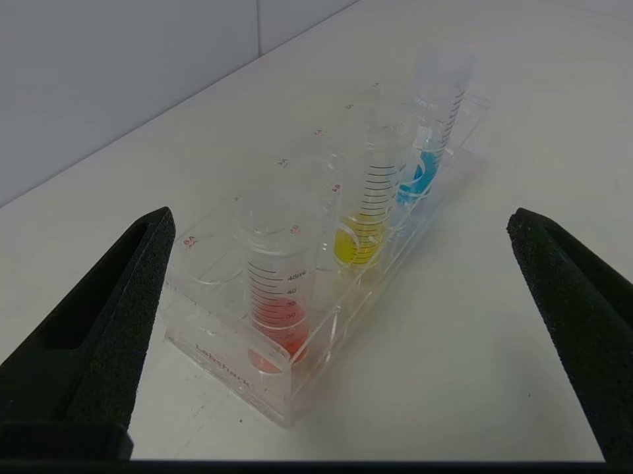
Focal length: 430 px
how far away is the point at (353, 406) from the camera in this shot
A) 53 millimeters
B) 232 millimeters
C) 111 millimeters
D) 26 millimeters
B

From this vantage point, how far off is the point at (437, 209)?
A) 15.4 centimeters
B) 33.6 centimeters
B

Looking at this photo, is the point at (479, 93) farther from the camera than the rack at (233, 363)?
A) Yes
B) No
A

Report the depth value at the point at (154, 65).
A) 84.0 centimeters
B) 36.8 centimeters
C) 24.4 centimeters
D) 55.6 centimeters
B

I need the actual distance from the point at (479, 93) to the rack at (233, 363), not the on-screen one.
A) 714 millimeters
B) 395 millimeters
B

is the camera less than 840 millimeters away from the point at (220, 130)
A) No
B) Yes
B

